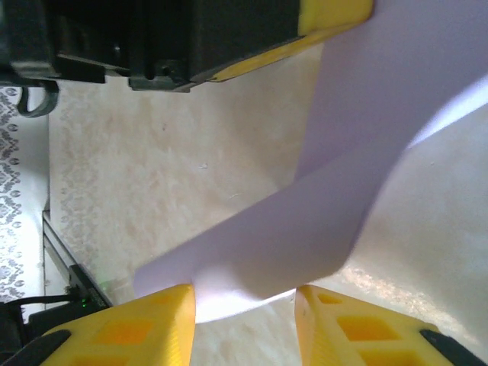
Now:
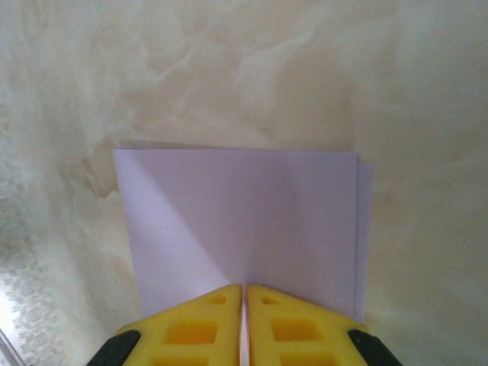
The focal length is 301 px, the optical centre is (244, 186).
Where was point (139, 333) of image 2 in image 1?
on the gripper
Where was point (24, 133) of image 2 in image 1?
out of view
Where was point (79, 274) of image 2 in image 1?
[226, 115]
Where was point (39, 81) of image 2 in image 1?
out of view
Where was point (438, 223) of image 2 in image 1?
out of view
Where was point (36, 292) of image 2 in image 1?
[131, 165]
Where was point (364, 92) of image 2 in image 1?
out of view
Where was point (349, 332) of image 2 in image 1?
on the gripper
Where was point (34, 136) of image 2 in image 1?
out of view
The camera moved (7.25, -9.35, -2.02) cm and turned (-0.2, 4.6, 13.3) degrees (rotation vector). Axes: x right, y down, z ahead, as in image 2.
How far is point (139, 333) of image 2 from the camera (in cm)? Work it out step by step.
Match in image 1: it moves with the camera, so can't triangulate
Depth ~ 6.3 cm
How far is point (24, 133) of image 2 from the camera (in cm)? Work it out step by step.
Match in image 1: out of view, so can't triangulate
Depth ~ 19.8 cm
